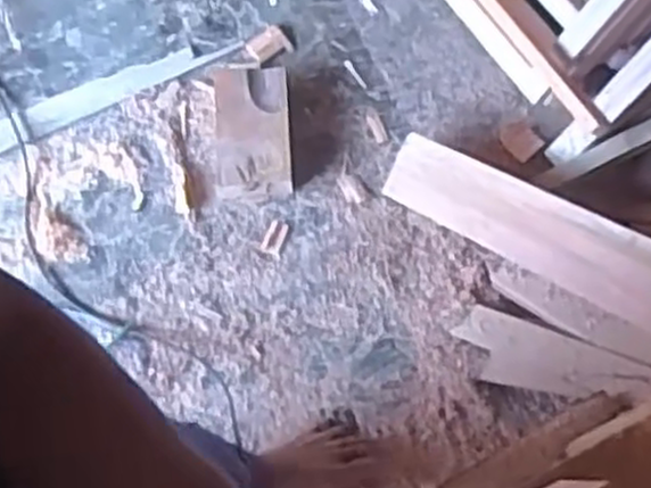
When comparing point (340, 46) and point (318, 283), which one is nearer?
point (318, 283)

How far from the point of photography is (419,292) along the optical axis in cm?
138.5

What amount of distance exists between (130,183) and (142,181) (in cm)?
2.2

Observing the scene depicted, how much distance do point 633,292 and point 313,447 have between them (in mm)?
501

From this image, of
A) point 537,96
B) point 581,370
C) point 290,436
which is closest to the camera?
point 581,370

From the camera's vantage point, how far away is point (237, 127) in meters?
1.419

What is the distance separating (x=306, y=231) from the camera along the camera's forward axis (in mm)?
1418

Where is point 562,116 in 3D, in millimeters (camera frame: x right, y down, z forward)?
(381, -205, 1418)

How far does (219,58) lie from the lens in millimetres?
1517

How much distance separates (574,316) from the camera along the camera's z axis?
1257mm

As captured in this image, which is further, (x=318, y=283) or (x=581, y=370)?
(x=318, y=283)

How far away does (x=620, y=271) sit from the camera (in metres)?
1.188

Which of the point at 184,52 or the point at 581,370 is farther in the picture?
the point at 184,52

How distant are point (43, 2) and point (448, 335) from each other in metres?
0.926

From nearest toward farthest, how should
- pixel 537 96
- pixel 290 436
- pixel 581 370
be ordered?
pixel 581 370 → pixel 290 436 → pixel 537 96

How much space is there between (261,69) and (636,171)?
2.057ft

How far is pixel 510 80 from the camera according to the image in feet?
4.908

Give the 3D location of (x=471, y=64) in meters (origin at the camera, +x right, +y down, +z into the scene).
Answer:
(0.253, -0.311, 1.520)

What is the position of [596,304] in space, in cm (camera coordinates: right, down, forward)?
(36.8, 8.1, 120.7)

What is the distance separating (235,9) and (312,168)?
1.111ft

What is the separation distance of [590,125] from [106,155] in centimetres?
77.6

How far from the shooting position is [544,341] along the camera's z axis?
4.042 feet

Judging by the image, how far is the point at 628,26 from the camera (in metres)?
1.393
